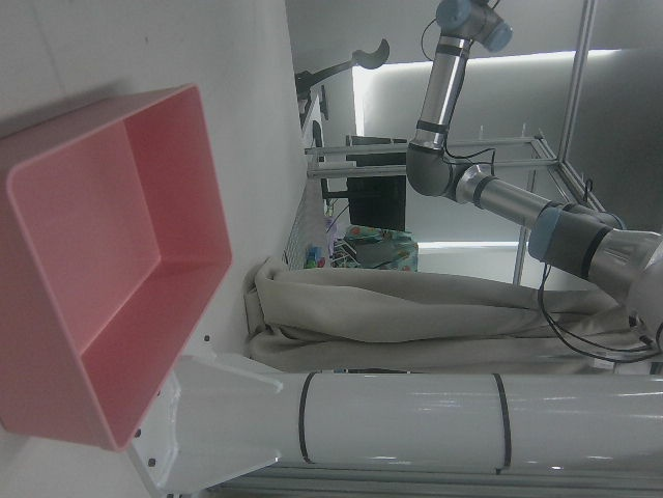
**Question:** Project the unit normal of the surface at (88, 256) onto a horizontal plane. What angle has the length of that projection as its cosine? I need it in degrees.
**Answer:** Approx. 90 degrees.

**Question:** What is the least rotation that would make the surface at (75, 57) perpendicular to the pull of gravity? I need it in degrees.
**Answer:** Approx. 0 degrees.

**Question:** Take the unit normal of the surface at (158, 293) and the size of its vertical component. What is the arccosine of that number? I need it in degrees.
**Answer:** Approx. 88 degrees.

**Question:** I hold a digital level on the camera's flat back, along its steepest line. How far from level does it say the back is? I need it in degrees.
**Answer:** Approx. 83 degrees.

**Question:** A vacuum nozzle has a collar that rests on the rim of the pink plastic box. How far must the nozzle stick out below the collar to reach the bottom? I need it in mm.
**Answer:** Approx. 97 mm.

